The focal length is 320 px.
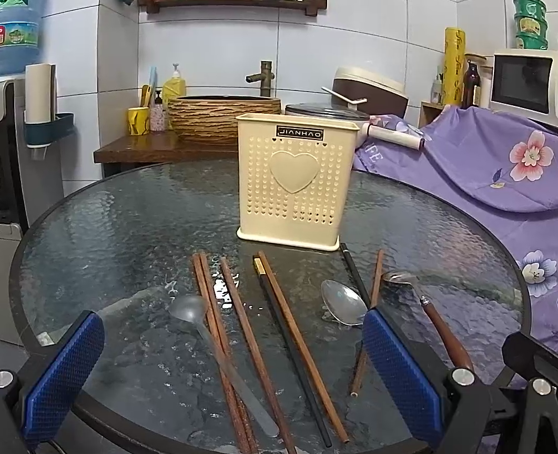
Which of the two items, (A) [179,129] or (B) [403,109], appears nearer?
(A) [179,129]

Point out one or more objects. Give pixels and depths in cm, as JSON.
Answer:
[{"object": "table", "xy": [109, 243], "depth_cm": 37.3}, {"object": "utensil holder", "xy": [295, 185], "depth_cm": 37.6}]

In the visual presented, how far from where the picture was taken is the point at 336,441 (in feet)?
0.566

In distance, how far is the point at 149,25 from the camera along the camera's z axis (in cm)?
108.2

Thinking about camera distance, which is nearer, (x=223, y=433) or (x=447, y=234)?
(x=223, y=433)

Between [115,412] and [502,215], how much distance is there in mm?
906

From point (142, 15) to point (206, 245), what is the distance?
4.007 ft

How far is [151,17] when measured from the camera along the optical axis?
3.504 feet

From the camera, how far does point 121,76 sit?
39.39 inches

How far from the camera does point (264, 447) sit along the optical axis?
6.50 inches

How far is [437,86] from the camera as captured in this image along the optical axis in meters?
1.259

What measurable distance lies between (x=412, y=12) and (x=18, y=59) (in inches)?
61.47

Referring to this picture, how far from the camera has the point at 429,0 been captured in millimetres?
1125

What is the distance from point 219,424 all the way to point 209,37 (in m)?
1.343

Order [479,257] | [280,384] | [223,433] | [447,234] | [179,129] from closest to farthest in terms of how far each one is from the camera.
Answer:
[223,433], [280,384], [479,257], [447,234], [179,129]

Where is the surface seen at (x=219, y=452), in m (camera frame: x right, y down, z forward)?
(-0.031, 0.136, 0.158)

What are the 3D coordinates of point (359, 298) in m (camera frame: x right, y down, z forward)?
(0.078, 0.069, 0.299)

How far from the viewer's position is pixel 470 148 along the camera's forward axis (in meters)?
0.932
